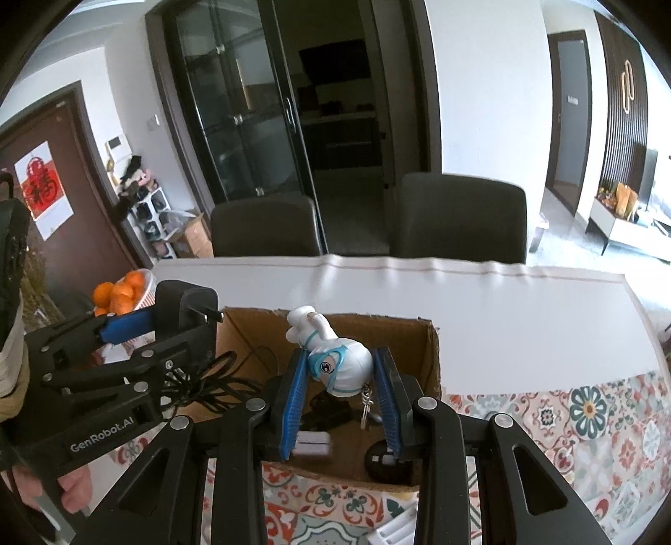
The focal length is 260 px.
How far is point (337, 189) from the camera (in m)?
2.669
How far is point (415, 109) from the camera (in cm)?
107.7
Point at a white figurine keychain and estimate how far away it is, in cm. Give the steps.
Pixel: (341, 364)
Edge pixels: (317, 380), (357, 341)
Span in pixels = √((357 − 317)² + (380 − 341)²) = 56 px
Real span ≈ 2.4 cm
Distance from the camera = focal length × real span ÷ span in pixels = 260 × 2.4 ÷ 56 = 11.1 cm
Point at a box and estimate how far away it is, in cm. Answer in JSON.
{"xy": [245, 328], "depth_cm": 29.4}
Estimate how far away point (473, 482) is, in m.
0.213
